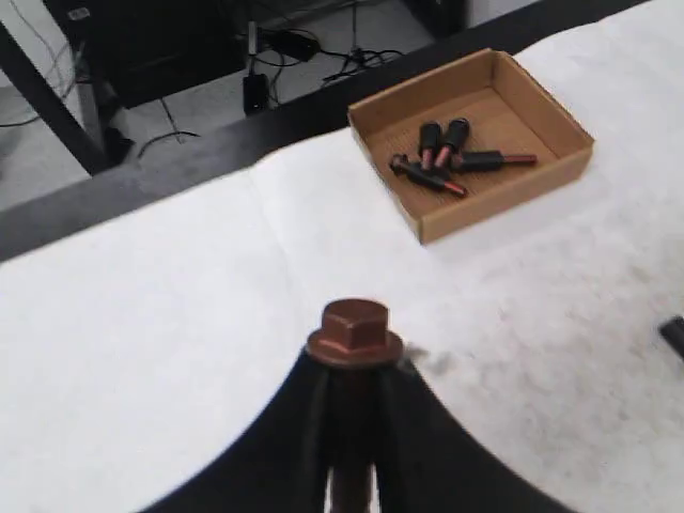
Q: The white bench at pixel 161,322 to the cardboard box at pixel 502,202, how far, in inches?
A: They're about 11.7 in apart.
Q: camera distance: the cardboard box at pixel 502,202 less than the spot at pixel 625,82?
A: yes
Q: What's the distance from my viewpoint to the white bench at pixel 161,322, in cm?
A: Maybe 43.8 cm.
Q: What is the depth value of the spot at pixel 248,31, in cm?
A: Maybe 175.4 cm.
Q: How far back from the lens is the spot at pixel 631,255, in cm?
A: Approximately 41.2 cm.
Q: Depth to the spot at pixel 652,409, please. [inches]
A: 13.7 in or so.
